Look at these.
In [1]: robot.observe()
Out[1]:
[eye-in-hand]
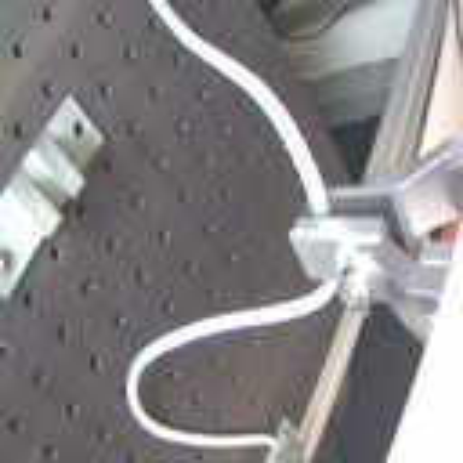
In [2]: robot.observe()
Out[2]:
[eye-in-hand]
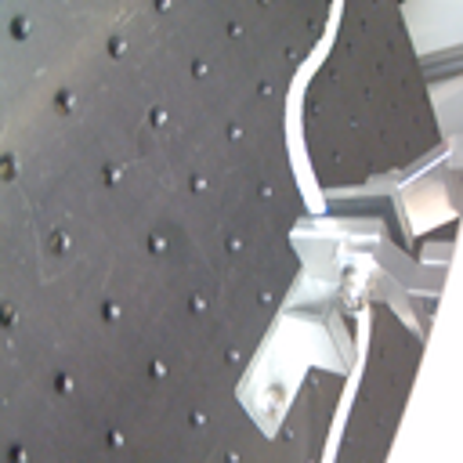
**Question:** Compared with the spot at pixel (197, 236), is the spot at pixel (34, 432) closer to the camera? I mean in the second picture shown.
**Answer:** yep

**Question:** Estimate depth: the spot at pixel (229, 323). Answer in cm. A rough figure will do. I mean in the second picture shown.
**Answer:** I'd estimate 15 centimetres.

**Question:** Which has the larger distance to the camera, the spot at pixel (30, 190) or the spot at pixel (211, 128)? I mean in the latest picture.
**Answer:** Looks like the spot at pixel (211, 128).

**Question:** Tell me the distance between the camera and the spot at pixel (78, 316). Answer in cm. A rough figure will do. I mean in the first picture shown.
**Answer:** Around 21 centimetres.

